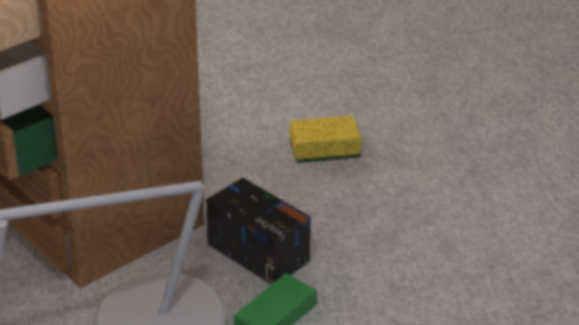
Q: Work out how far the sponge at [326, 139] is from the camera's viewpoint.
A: approx. 177 cm
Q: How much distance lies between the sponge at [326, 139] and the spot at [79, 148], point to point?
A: approx. 44 cm
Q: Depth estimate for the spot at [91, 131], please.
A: approx. 144 cm
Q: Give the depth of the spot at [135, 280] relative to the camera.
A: approx. 154 cm
